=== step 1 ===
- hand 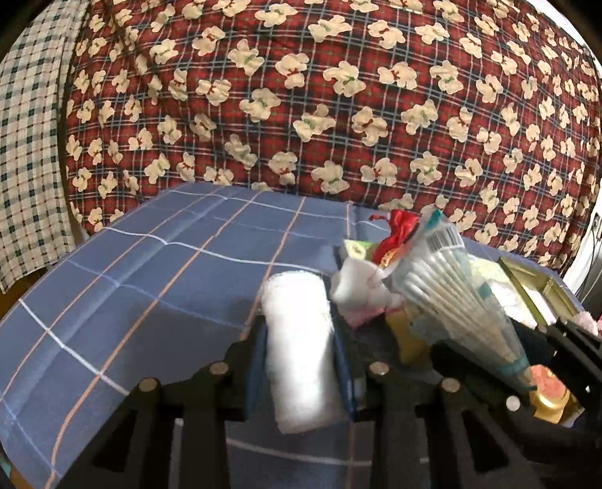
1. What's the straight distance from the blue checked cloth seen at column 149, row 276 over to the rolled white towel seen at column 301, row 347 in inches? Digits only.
7.8
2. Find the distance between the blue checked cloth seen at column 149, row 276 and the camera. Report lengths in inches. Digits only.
8.4
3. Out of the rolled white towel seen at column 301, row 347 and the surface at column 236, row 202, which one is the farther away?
surface at column 236, row 202
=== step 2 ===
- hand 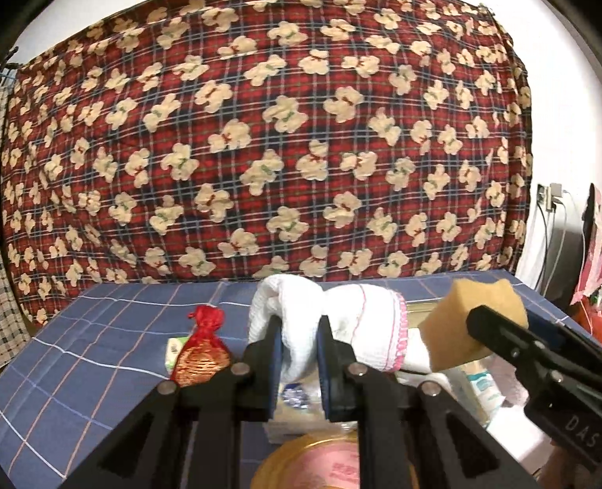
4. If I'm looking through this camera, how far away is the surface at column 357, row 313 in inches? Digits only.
5.0
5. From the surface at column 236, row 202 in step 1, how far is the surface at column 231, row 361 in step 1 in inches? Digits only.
14.9
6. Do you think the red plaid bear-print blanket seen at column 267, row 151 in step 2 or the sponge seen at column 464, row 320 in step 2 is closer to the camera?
sponge
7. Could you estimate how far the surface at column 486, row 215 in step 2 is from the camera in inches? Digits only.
20.0
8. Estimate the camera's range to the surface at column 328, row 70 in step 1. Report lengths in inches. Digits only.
13.9
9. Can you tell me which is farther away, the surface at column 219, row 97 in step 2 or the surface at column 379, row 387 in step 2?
surface at column 219, row 97 in step 2
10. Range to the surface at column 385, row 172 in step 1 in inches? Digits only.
17.6
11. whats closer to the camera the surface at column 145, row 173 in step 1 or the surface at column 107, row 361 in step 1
surface at column 107, row 361 in step 1
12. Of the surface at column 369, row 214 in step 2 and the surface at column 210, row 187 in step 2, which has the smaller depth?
surface at column 210, row 187 in step 2
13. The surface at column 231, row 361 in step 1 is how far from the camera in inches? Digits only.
3.2
